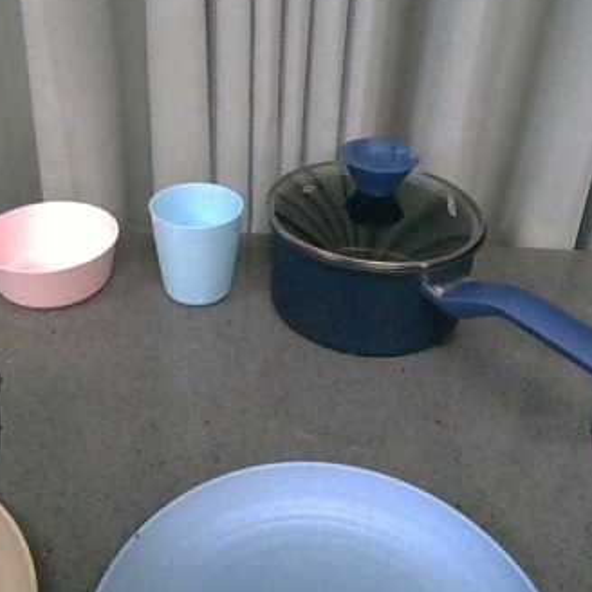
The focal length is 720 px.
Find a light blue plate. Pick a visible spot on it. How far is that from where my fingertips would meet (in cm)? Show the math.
Where the fingertips would meet: at (288, 402), depth ≈ 10.0 cm
Light blue plate: at (322, 576), depth ≈ 37.7 cm
Ahead = object depth − fingertip depth = 37.7 − 10.0 = 27.7 cm
Right of the fingertips ≈ 4.0 cm
Down from the fingertips ≈ 15.4 cm
Straight-line distance = √(ahead² + right² + down²) = √(27.7² + 4.0² + 15.4²) = 31.9 cm
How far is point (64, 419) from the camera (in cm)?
48.3
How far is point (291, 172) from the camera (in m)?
0.618
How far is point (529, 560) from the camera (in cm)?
39.5
